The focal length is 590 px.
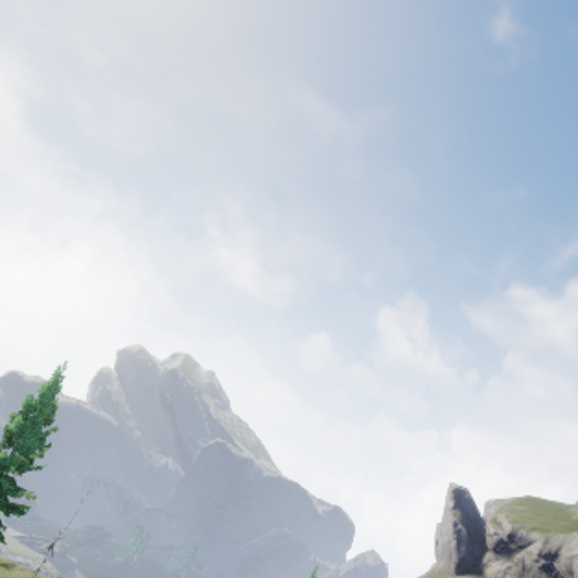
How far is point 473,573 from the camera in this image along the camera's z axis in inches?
2502

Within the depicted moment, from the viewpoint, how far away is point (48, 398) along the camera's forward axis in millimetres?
35793

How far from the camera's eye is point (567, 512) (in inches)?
2740

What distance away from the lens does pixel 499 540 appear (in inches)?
2525

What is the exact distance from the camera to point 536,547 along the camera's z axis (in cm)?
6005

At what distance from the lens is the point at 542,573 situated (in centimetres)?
5736

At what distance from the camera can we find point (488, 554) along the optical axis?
65.1 metres

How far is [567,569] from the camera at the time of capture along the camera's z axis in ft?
182

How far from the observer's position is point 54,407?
36.4m
